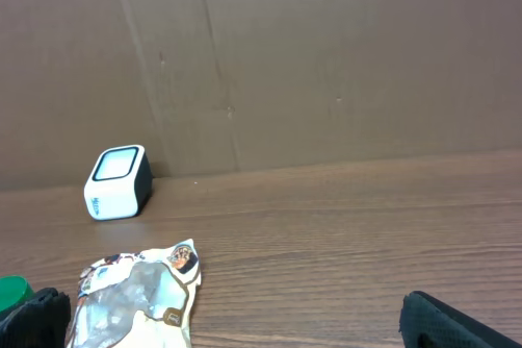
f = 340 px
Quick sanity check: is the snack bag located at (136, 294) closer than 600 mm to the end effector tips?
yep
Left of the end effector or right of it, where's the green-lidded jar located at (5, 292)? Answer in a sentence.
To center on the green-lidded jar located at (5, 292), the arm must translate left.
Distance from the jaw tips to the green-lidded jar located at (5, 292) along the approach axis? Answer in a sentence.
Looking down the gripper's axis, the fingertips are behind the green-lidded jar located at (5, 292) by 154 mm.
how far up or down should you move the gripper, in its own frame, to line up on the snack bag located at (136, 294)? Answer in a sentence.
The TCP, moving up or down in the gripper's frame to center on the snack bag located at (136, 294), needs to go 175 mm down.
